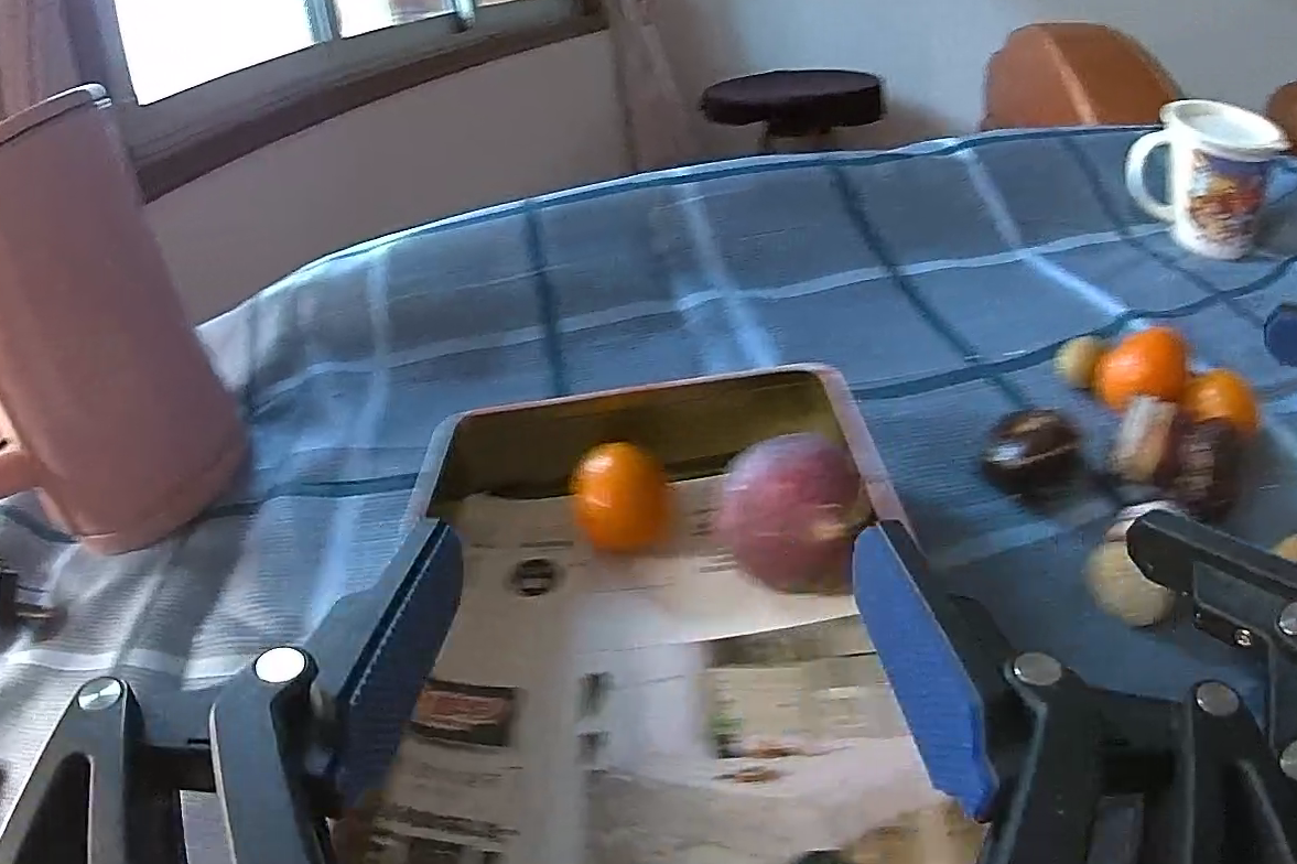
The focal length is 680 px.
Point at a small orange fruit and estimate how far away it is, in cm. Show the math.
Pixel: (619, 484)
Edge pixels: (613, 442), (630, 552)
Apparent size = √((630 - 613)² + (552 - 442)²) = 111 px
Real size ≈ 3.9 cm
Depth = focal length · real size / apparent size = 680 · 3.9 / 111 = 23.9 cm
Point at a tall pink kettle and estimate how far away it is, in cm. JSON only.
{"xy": [105, 393], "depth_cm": 25.7}
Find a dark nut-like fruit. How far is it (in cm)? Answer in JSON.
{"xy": [1035, 449], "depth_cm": 21.9}
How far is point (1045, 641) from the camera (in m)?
0.174
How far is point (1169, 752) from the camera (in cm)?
5.5
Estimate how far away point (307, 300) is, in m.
0.406
